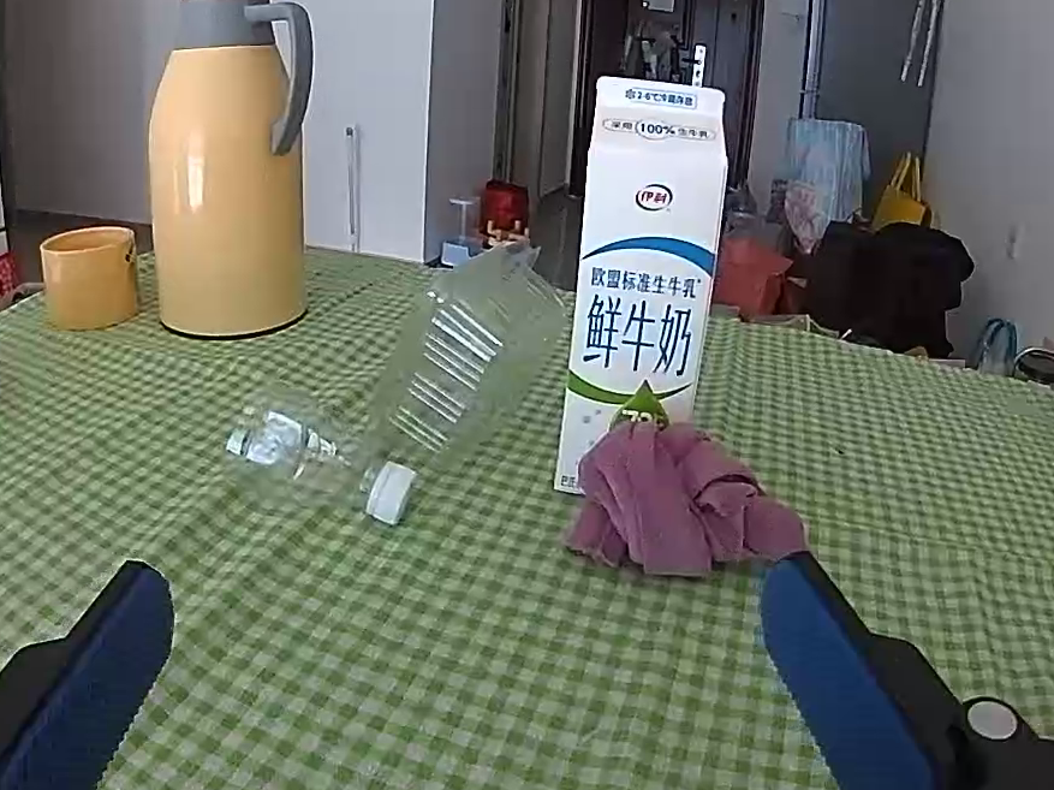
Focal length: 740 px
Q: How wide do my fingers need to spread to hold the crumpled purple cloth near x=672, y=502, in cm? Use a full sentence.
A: The real-world width of the crumpled purple cloth near x=672, y=502 is close to 7.1 centimetres.
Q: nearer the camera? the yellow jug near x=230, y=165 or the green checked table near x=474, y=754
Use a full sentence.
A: Of the yellow jug near x=230, y=165 and the green checked table near x=474, y=754, the lower depth value goes to the green checked table.
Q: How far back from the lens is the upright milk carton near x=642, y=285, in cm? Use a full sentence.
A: The upright milk carton near x=642, y=285 is at a depth of 36.3 centimetres.
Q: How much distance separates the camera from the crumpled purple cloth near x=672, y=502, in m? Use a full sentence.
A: From where the picture was taken, the crumpled purple cloth near x=672, y=502 is about 0.347 metres away.
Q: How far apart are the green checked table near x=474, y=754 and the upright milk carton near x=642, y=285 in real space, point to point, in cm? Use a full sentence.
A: Between the green checked table near x=474, y=754 and the upright milk carton near x=642, y=285, the distance is 23.3 centimetres.
